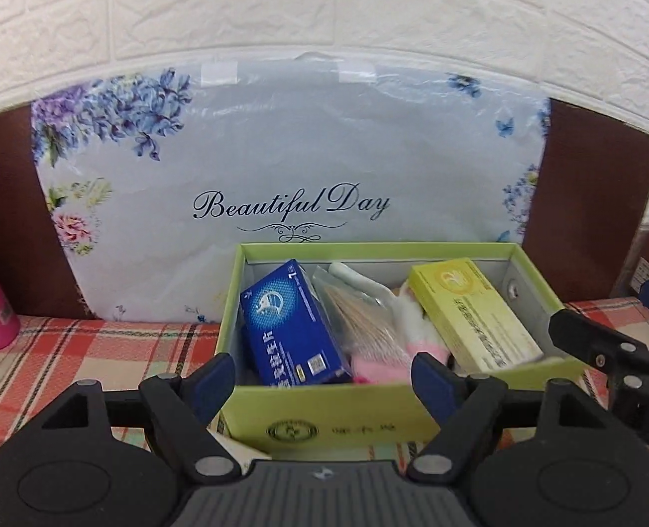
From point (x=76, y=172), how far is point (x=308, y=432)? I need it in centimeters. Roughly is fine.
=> 29 centimeters
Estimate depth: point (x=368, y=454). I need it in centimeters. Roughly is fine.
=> 26 centimeters
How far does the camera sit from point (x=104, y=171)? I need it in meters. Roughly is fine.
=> 0.28 meters
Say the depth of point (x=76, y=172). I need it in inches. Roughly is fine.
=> 11 inches
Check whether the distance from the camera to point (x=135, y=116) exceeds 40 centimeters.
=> No
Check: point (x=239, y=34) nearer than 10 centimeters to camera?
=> No
